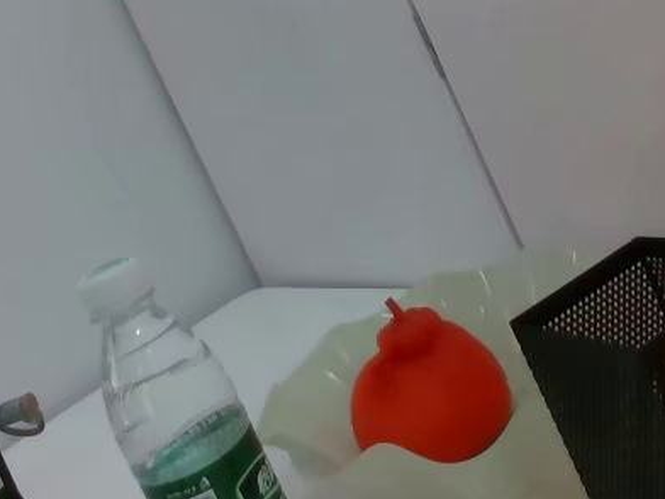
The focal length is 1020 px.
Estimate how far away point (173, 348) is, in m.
0.476
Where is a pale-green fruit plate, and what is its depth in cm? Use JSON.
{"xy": [314, 414], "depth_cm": 57.3}
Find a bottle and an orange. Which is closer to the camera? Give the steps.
Bottle: pixel (189, 437), depth ≈ 46.7 cm
Orange: pixel (426, 381), depth ≈ 53.1 cm
Comparison: 46.7 < 53.1
Closer: bottle
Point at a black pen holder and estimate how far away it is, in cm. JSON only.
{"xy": [662, 369], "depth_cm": 33.0}
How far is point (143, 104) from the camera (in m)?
1.021
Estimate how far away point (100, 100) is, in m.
1.000
